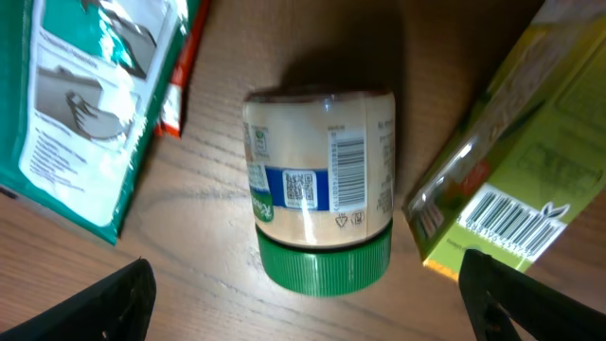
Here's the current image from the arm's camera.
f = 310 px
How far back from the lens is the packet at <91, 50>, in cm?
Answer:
~14.4 cm
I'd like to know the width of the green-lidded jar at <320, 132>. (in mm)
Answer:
~57 mm
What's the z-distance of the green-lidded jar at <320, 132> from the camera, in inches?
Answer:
~4.2 in
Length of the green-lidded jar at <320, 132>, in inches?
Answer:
~3.2 in
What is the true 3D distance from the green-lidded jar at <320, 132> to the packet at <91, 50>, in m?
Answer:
~0.121 m
